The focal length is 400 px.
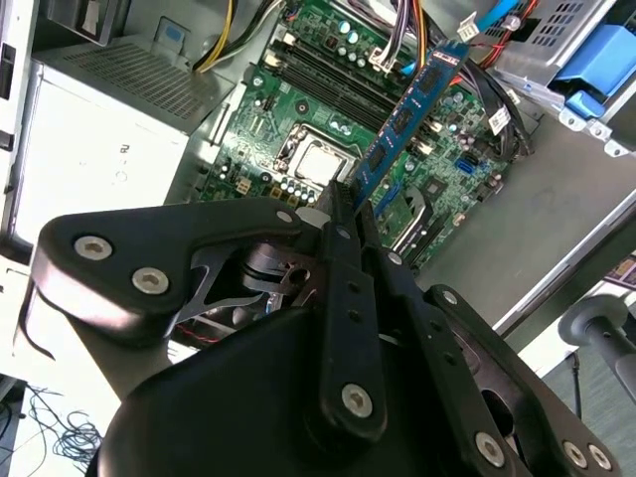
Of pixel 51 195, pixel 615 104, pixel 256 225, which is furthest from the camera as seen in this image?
pixel 51 195

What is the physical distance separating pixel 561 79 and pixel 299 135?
0.206 meters

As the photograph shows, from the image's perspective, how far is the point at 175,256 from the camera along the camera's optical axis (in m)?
0.082

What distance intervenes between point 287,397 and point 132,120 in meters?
0.190

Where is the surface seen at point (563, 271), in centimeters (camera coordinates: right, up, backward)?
(15.7, -2.3, -24.9)

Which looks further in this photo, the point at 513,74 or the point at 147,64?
the point at 147,64

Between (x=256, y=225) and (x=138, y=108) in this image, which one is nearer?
(x=256, y=225)

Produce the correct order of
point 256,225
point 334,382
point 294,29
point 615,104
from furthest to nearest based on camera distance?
point 294,29 → point 615,104 → point 256,225 → point 334,382

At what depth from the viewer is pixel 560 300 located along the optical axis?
0.830 feet

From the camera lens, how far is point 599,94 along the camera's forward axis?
0.203 meters

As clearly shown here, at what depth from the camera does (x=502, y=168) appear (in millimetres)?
370

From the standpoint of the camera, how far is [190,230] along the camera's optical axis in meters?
0.092

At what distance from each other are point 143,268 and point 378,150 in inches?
4.25

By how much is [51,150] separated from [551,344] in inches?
22.90

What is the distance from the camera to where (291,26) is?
31.1 centimetres

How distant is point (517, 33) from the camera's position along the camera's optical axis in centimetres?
26.1

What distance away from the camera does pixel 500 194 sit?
36.5cm

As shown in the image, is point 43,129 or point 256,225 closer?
point 256,225

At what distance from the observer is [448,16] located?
0.310 meters

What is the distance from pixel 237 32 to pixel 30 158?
0.607 feet

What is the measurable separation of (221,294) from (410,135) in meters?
0.087

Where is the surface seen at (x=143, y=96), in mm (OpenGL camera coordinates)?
(-99, 79, -224)

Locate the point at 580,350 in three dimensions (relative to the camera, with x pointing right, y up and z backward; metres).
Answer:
(0.354, -0.154, -0.522)
